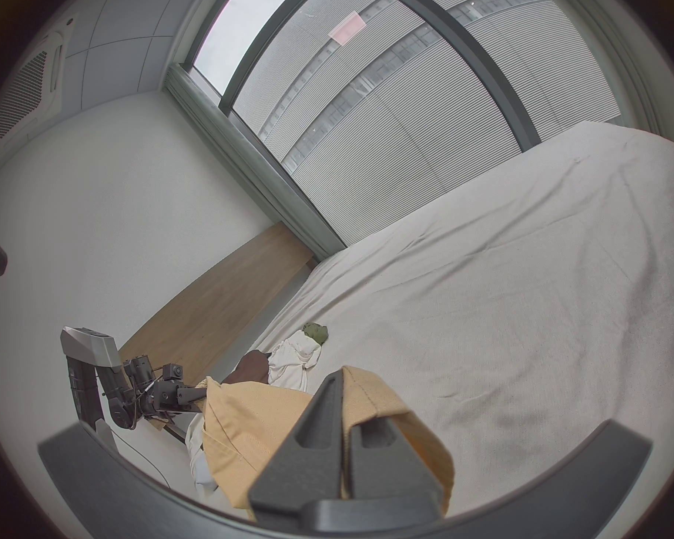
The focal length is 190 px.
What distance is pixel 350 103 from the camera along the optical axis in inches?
36.96

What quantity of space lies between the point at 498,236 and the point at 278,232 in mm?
1366

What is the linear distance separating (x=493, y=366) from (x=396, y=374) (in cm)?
15.3

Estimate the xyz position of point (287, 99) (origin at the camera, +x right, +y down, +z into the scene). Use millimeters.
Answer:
(-357, -1191, 1059)

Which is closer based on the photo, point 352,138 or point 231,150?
point 352,138

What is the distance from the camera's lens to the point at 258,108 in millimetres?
1169

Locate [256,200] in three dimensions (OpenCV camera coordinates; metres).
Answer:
(-0.657, -0.564, 1.459)

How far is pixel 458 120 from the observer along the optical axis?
0.76 metres

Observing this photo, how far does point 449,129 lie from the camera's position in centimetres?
80.1

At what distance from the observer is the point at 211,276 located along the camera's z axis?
1.00 meters

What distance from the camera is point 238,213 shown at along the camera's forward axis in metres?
1.34

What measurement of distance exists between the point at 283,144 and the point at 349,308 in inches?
52.74

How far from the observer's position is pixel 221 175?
1.33 m

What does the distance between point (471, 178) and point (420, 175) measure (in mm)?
300

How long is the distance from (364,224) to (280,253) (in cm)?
64.1

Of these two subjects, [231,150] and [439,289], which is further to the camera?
[231,150]

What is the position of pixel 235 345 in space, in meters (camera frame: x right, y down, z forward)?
(-0.578, 0.426, 0.974)

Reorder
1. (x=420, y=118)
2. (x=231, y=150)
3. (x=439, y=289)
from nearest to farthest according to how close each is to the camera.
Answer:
(x=439, y=289), (x=420, y=118), (x=231, y=150)

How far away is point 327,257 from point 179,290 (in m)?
1.03

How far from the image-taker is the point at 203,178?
121.4cm

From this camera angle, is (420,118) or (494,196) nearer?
(494,196)

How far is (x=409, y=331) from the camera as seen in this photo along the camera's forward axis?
344 mm

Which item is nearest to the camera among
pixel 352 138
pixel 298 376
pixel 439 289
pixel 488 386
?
pixel 488 386
